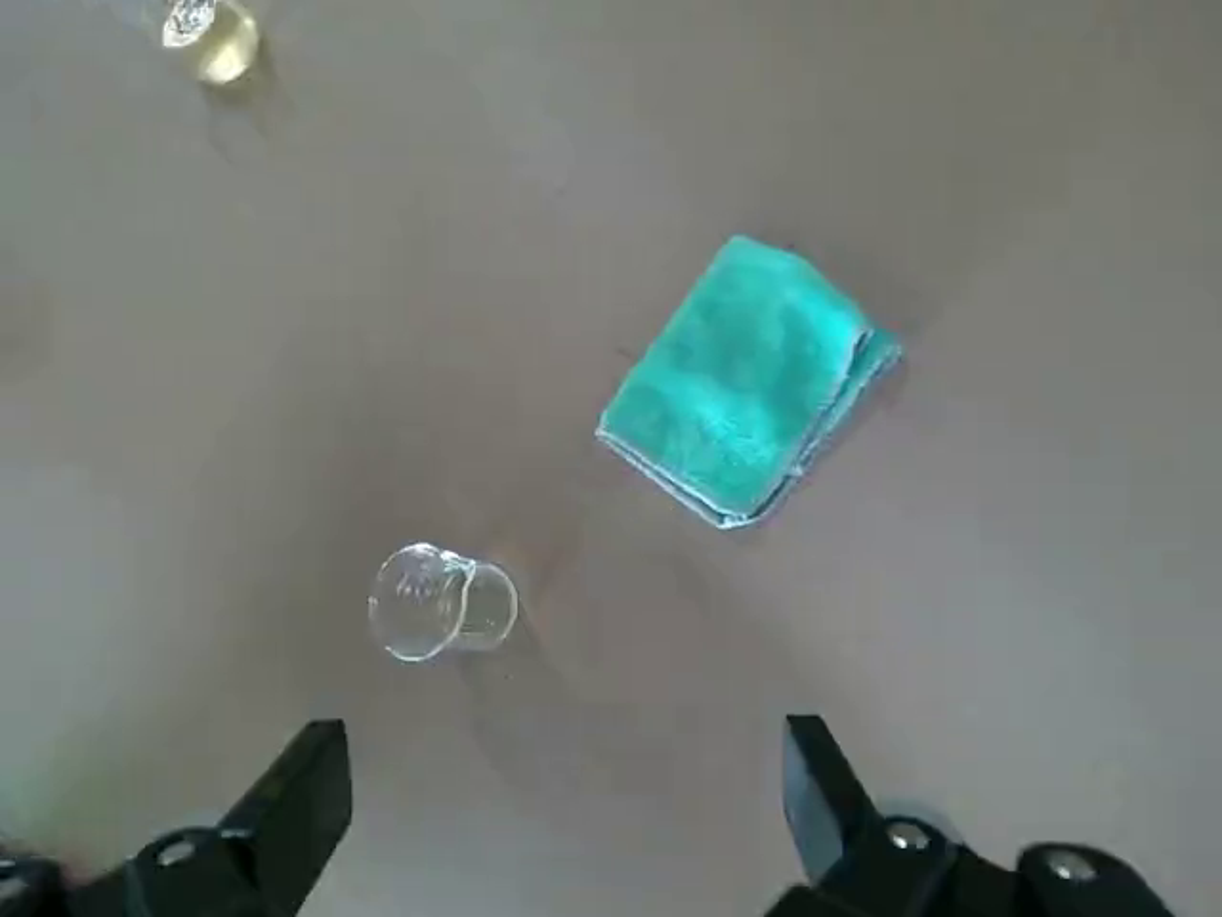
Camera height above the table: 41.5 cm
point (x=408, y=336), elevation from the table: 0.0 cm
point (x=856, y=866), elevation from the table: 30.0 cm
